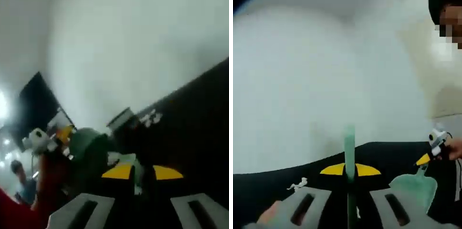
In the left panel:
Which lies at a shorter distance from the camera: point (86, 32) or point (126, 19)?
point (126, 19)
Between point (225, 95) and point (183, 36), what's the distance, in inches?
15.5
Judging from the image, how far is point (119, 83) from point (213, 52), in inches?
25.6
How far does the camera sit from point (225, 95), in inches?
6.2
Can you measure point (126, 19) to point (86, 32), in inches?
15.4
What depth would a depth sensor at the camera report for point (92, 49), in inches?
33.5
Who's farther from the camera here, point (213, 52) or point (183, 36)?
point (183, 36)
